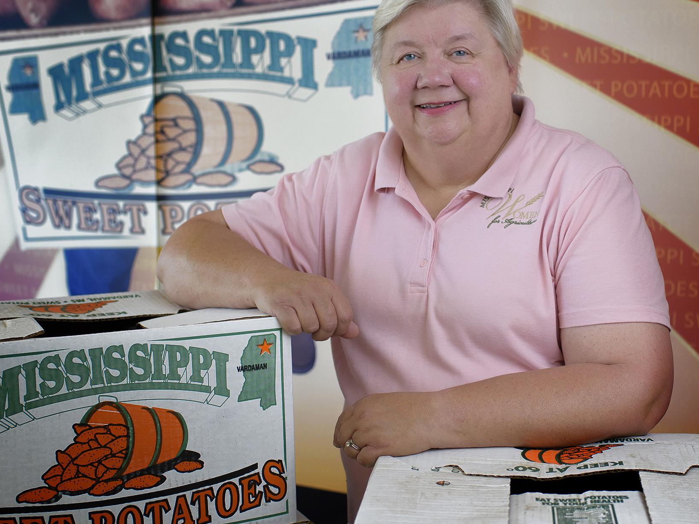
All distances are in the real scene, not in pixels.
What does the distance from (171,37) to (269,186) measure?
576 mm

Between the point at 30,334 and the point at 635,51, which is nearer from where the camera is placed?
the point at 30,334

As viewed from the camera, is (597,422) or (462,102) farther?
(462,102)

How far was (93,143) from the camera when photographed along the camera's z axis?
8.22 ft

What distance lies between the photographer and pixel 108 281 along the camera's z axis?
2.55 meters

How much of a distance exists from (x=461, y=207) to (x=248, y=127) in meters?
1.34

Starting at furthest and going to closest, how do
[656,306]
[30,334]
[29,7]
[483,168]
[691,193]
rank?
[29,7] → [691,193] → [483,168] → [656,306] → [30,334]

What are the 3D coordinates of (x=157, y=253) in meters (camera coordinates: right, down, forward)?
(-0.64, -0.03, 2.56)

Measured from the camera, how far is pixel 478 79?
129cm

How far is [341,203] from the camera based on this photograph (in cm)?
142

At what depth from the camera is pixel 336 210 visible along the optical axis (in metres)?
1.44

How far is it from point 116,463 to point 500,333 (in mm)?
618

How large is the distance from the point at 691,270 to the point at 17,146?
201 centimetres

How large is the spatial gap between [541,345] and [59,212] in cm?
180

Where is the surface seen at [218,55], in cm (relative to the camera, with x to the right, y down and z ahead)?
(-42, -66, 248)

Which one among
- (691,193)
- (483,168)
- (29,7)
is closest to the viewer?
(483,168)

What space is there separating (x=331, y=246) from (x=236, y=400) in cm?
50

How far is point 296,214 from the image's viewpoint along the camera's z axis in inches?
58.3

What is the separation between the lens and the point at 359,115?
7.76 ft

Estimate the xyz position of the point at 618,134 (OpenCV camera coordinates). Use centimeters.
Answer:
(69, -32, 200)

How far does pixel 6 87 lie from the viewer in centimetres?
243

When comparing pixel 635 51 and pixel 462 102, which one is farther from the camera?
pixel 635 51

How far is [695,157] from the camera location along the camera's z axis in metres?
1.90
